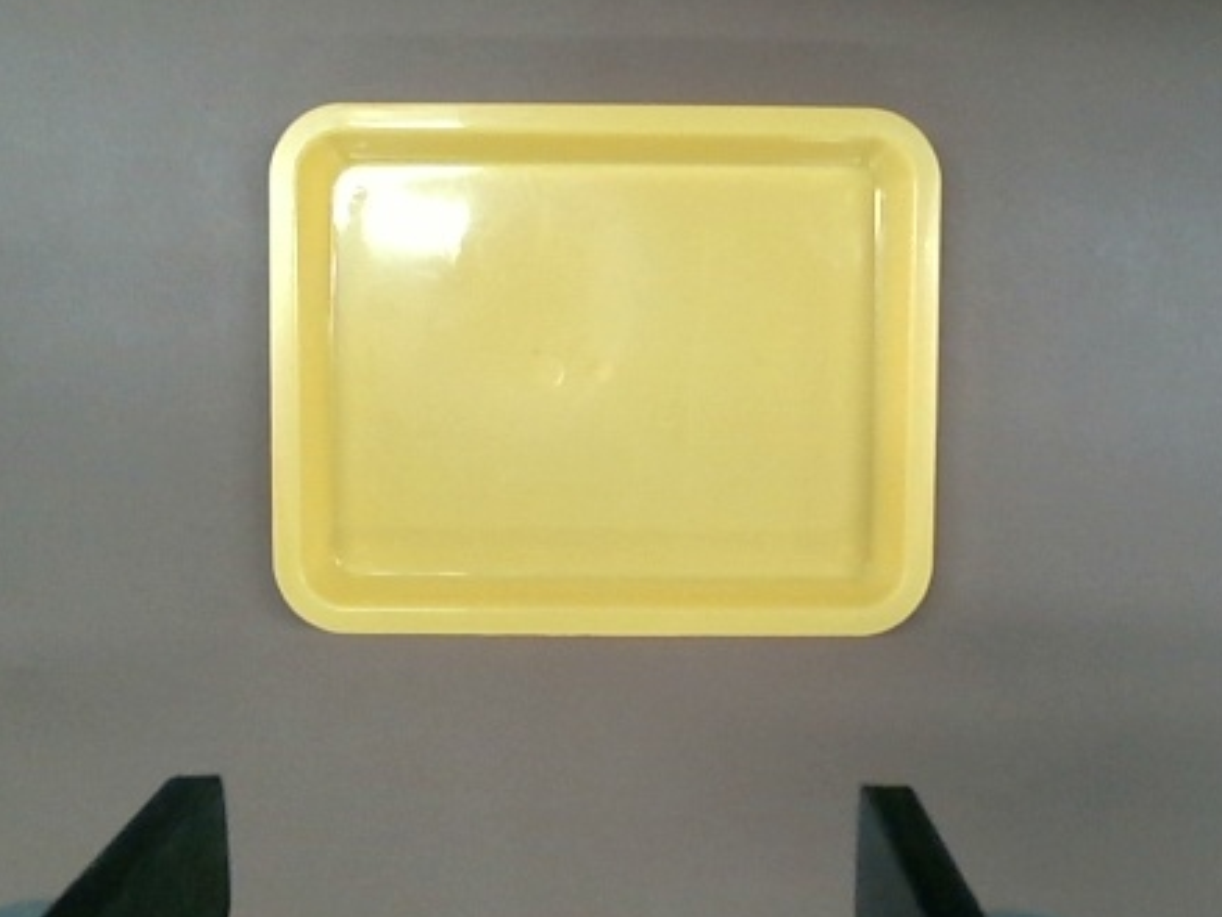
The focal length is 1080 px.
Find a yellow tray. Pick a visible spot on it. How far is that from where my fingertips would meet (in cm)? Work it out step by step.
Where the fingertips would meet: at (553, 807), depth ≈ 16.4 cm
Yellow tray: at (604, 370), depth ≈ 56.5 cm
Ahead = object depth − fingertip depth = 56.5 − 16.4 = 40.1 cm
Right of the fingertips ≈ 0.0 cm
Down from the fingertips ≈ -8.3 cm
Distance = √(ahead² + right² + down²) = √(40.1² + 0.0² + (-8.3)²) = 40.9 cm
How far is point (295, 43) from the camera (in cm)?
55.7
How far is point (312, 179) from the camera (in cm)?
54.3
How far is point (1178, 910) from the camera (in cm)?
57.8
